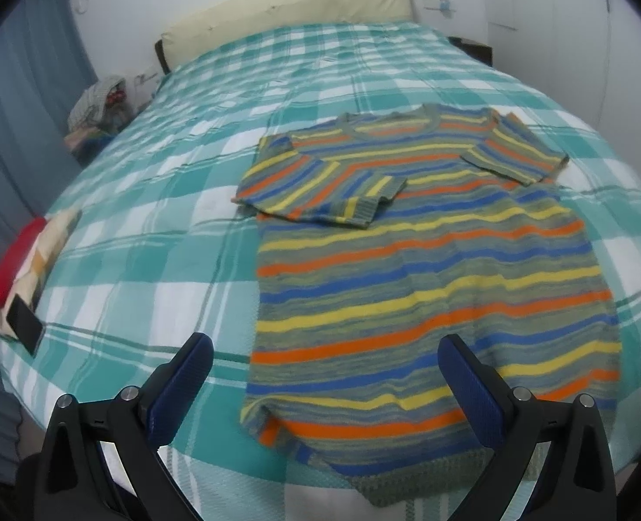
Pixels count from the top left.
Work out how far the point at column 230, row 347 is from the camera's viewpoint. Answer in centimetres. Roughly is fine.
Depth: 21 cm.

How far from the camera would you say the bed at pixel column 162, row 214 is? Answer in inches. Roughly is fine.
It's about 14 in away.

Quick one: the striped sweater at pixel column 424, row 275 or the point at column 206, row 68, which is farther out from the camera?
My answer is the point at column 206, row 68.

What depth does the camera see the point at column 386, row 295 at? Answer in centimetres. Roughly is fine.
Its depth is about 21 cm.

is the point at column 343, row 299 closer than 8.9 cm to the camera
No.

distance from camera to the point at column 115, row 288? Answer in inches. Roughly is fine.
It's roughly 11 in from the lens.

